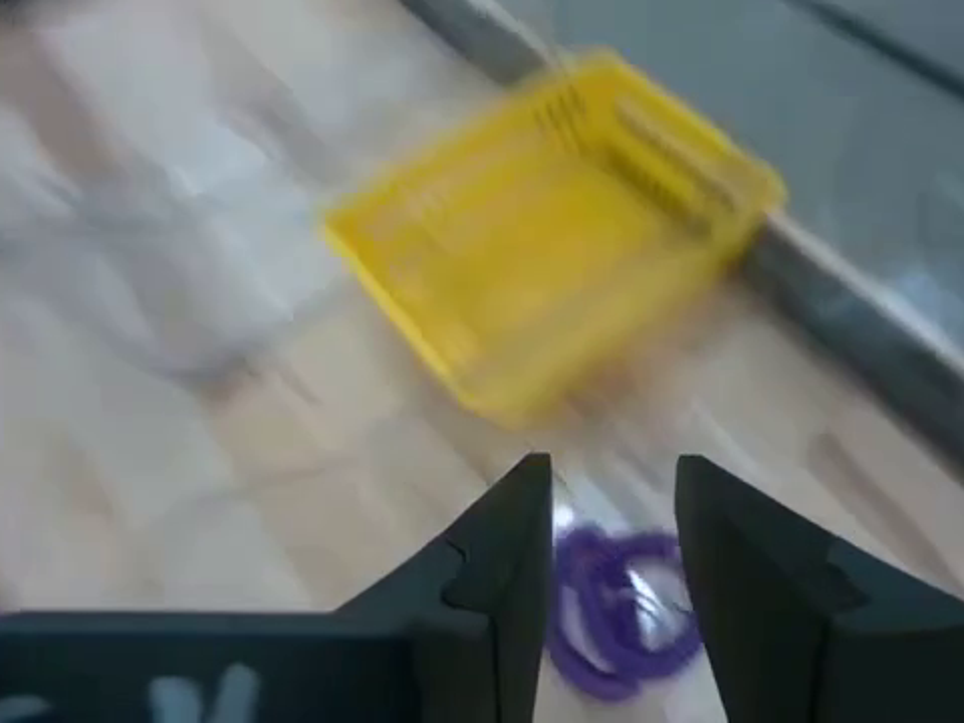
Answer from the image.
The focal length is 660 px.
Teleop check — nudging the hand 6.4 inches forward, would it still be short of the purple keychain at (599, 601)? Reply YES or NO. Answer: NO
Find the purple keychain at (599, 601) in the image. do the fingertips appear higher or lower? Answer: higher
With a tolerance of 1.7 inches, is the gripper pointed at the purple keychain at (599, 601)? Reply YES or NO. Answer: NO
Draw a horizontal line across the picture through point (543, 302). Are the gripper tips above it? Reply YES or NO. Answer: NO
